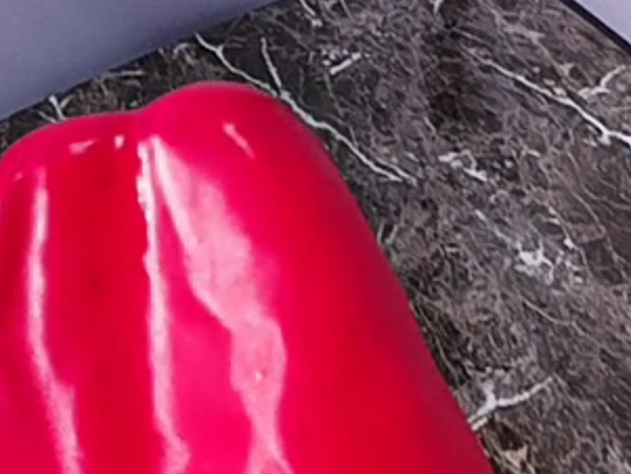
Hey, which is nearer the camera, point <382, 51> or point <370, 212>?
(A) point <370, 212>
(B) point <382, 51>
(A)
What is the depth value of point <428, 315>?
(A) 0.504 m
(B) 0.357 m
(A)
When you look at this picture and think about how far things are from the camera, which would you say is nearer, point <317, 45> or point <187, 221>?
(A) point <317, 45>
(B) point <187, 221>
(B)
